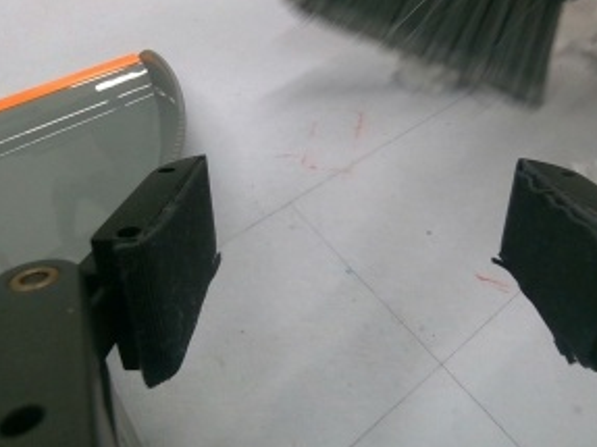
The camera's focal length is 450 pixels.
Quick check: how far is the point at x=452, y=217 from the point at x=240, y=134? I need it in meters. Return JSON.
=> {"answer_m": 0.109}
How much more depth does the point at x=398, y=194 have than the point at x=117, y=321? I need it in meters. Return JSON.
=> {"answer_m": 0.119}
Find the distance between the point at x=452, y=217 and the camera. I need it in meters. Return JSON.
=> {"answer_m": 0.192}
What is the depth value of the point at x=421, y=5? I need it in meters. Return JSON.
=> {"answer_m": 0.200}
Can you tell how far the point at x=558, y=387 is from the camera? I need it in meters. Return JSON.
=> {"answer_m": 0.149}
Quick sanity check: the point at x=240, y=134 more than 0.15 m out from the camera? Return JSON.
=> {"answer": true}
